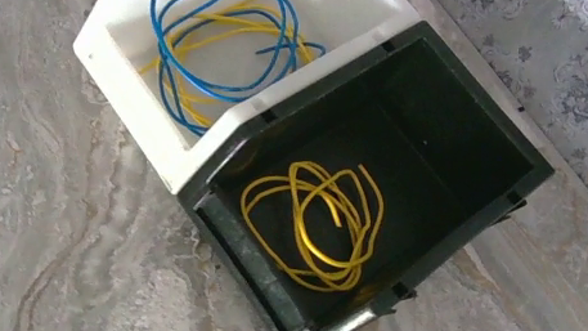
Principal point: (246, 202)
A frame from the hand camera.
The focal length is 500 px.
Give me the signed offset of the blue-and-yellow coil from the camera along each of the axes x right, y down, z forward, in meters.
(-0.019, -0.132, 0.367)
